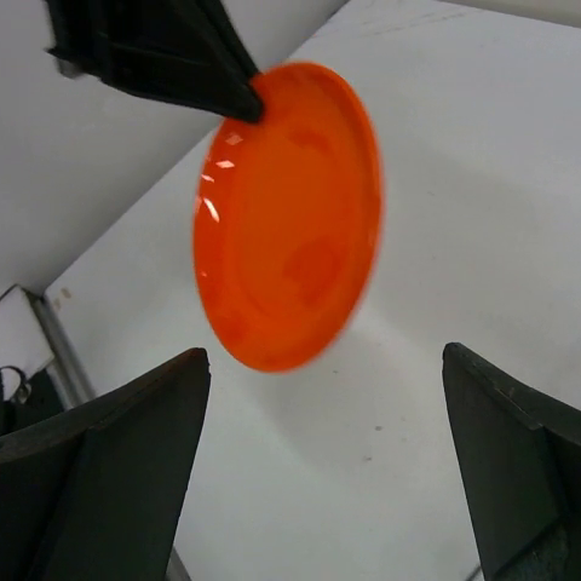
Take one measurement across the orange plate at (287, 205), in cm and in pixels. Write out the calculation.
True span ≈ 14.5 cm
Opposite edges: (268, 371), (306, 63)
Span in the image = √((306 - 268)² + (371 - 63)²) = 310 px
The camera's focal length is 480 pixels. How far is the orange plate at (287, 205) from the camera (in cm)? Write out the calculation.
Distance from the camera = focal length × true span / span in the image = 480 × 14.5 / 310 = 22.5 cm
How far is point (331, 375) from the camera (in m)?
0.450
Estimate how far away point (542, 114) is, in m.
0.504
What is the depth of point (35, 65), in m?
0.597
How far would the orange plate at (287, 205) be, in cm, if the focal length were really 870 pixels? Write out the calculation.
Distance from the camera = focal length × true span / span in the image = 870 × 14.5 / 310 = 40.7 cm
